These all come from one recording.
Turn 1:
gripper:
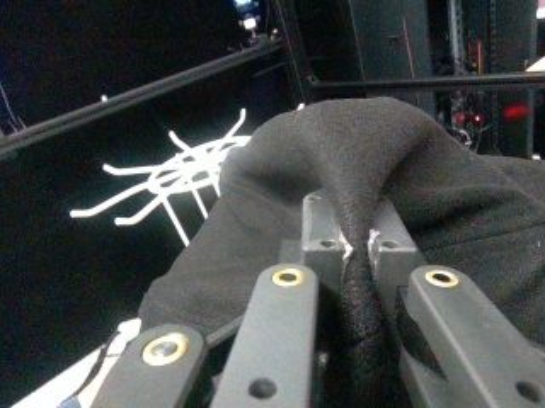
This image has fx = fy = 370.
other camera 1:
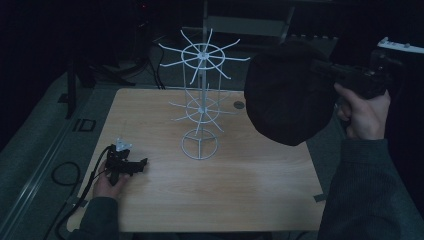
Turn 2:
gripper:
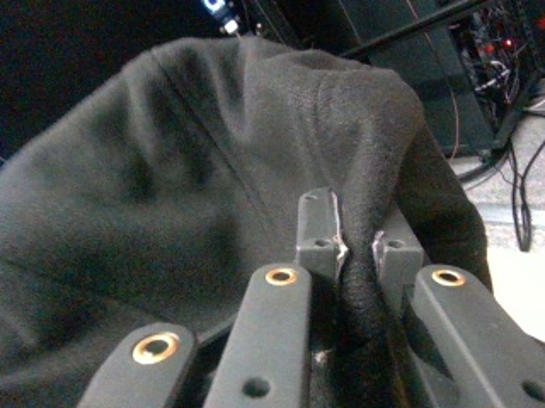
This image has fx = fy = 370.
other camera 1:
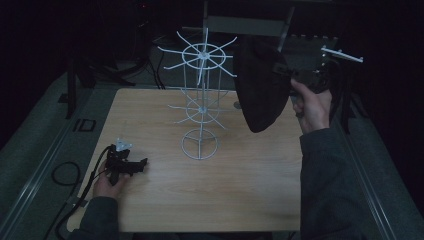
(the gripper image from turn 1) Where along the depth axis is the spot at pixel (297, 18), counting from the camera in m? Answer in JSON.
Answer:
{"value_m": 1.51}
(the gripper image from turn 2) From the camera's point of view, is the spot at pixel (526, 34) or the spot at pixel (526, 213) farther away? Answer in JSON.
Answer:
{"value": "spot at pixel (526, 34)"}
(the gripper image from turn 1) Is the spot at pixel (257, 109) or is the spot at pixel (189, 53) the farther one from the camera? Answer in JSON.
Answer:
{"value": "spot at pixel (257, 109)"}
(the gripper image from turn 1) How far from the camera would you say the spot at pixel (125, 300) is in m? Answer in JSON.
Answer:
{"value_m": 1.34}
